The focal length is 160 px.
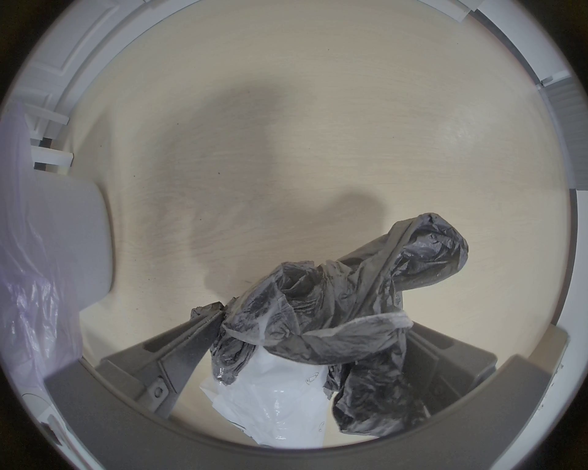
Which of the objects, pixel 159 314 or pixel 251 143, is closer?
pixel 251 143

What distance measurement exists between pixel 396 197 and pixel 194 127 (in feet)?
0.609

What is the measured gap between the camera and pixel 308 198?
115mm

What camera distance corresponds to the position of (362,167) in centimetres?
11.1

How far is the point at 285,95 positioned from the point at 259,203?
0.316 feet

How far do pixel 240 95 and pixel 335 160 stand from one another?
4.10 inches

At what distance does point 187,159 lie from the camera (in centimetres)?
11.5

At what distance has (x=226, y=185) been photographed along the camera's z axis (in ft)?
0.382

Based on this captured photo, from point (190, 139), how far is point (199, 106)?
36 mm

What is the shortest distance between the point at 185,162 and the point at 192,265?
92 millimetres

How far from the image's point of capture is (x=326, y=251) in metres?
0.118

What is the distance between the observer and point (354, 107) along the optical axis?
0.105m

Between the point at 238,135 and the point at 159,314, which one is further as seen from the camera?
the point at 159,314

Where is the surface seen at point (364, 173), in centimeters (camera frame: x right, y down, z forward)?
(5.5, -4.8, 11.1)

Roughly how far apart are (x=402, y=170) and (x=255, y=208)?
124mm

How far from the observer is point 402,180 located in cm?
11.0

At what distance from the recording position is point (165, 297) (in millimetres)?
131

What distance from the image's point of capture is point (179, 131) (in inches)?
4.44

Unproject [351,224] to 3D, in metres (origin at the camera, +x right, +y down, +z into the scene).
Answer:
(0.044, -0.009, 0.115)

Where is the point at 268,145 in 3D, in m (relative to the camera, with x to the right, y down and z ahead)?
(-0.020, -0.070, 0.112)
